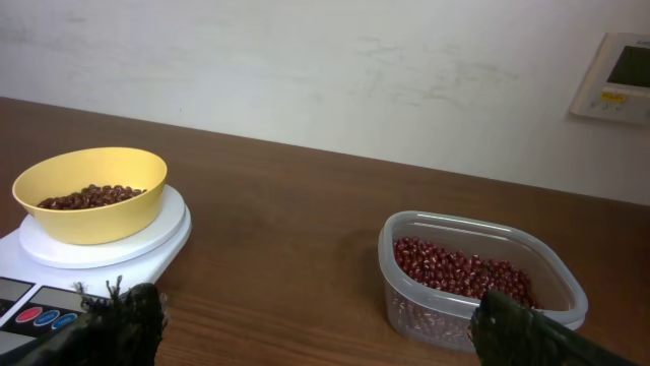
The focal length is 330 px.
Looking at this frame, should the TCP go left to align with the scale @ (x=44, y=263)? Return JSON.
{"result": true}
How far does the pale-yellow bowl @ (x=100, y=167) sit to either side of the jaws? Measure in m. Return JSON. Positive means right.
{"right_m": -0.239}
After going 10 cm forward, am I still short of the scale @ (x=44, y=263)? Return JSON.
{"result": true}
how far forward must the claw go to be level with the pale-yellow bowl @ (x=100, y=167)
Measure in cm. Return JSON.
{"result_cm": 25.1}
